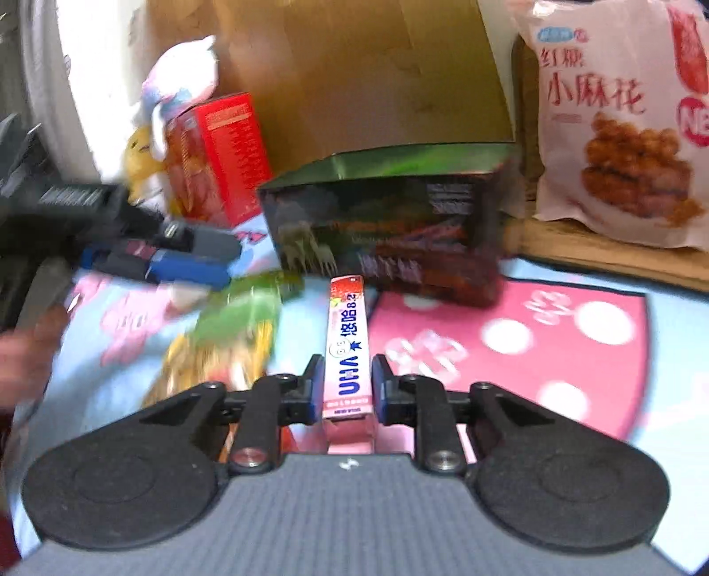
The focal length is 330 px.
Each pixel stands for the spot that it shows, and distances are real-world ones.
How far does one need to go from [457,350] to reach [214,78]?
540 millimetres

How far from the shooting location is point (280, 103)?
1.454ft

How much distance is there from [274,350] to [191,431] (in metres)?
0.147

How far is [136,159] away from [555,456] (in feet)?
2.263

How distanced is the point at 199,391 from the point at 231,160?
42.6 cm

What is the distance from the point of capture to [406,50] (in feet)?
0.980

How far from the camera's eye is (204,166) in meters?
0.429

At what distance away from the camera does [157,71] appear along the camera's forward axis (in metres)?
0.377

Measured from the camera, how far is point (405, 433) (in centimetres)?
13.5

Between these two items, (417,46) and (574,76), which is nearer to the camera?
(574,76)

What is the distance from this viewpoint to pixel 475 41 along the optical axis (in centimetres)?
25.2

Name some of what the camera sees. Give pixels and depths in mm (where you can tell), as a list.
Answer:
- plush toy (177, 84): 392 mm
- pink UHA candy pack (348, 337)
- dark snack box (390, 231): 202 mm
- green packet (244, 310): 218 mm
- cartoon mat (532, 355): 153 mm
- pink snack bag (621, 124)

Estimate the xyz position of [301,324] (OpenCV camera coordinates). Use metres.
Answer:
(-0.030, 0.028, 0.226)

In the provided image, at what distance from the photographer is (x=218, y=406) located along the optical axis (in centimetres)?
8.2

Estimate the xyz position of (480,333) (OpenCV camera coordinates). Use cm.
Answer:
(7.7, 2.8, 17.8)

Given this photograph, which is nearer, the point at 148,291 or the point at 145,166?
the point at 148,291

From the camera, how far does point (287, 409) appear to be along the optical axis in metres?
0.093

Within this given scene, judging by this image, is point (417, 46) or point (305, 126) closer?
point (417, 46)
